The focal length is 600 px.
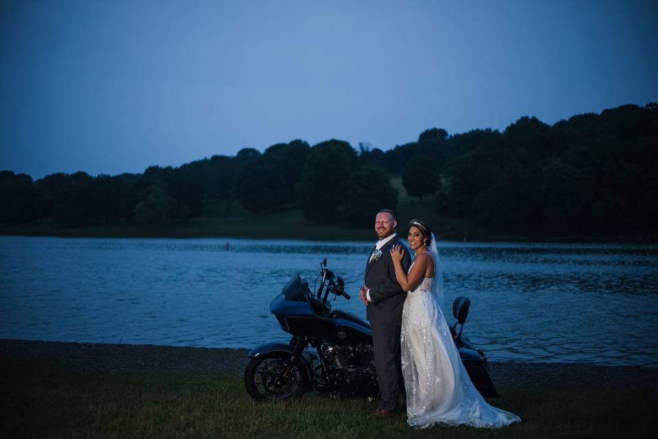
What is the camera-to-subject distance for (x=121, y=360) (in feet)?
38.4

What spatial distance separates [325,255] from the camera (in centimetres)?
5425

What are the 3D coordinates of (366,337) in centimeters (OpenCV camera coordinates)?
(47, 148, 754)

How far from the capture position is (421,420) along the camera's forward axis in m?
6.73

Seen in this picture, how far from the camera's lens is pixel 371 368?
296 inches

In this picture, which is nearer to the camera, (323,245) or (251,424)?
(251,424)

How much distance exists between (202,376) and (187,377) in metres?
0.29

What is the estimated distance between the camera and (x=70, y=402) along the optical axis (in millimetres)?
7441

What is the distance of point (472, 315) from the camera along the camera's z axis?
2059 cm

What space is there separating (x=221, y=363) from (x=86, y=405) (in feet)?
14.3

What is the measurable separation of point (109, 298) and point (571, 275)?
25.6m

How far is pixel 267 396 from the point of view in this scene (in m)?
7.80

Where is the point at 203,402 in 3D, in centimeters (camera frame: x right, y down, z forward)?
(-161, 234, 768)

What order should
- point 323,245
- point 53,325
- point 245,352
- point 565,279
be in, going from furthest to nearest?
point 323,245 > point 565,279 > point 53,325 > point 245,352

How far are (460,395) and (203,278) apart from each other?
94.6 ft

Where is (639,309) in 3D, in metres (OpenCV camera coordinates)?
(11.10, 3.22, 21.47)

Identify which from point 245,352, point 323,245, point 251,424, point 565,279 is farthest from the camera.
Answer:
point 323,245

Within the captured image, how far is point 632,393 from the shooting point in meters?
8.52

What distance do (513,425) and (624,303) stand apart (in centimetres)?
1910

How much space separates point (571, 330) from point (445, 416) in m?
12.1

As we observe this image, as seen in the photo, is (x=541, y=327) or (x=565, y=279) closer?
(x=541, y=327)

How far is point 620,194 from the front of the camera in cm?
7906

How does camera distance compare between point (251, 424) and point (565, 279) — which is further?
point (565, 279)
